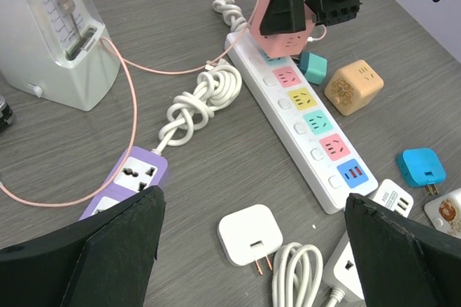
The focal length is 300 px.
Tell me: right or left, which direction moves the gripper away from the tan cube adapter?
Left.
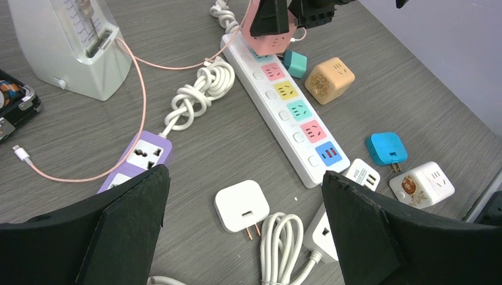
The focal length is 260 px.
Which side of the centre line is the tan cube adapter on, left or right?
Right.
